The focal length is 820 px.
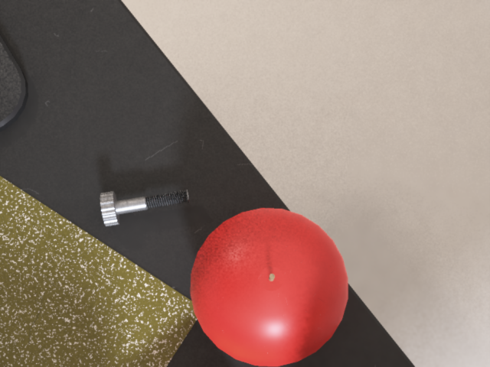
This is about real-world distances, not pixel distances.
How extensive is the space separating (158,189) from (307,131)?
912 mm

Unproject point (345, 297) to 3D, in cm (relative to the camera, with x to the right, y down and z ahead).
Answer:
(5.1, 5.7, 41.3)

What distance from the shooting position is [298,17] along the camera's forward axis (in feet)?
4.651

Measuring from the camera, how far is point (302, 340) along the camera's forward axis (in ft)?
1.305

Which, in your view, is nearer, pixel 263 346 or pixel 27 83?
pixel 263 346

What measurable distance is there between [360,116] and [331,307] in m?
1.004

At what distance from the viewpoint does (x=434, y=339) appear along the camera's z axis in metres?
1.296

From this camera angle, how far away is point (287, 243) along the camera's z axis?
398 millimetres

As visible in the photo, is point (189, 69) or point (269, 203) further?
point (189, 69)

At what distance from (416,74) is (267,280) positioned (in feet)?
3.506

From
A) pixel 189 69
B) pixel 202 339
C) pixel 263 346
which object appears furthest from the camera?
pixel 189 69

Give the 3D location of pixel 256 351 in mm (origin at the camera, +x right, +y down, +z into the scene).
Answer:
(6, 82, 399)

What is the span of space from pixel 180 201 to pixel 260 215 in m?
0.070

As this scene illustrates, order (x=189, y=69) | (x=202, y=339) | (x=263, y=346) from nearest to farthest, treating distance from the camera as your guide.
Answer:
(x=263, y=346)
(x=202, y=339)
(x=189, y=69)

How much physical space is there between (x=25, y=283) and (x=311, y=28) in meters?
1.030

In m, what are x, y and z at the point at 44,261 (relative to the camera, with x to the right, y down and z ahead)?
(-0.115, 0.045, 0.468)

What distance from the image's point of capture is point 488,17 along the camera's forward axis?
1.418 m

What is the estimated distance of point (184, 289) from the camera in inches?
18.31

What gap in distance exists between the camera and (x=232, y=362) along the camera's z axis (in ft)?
1.497

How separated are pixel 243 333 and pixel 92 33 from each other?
216mm

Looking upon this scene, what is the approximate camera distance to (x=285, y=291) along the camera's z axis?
39.0 centimetres

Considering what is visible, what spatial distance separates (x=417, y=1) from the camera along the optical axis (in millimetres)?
1425
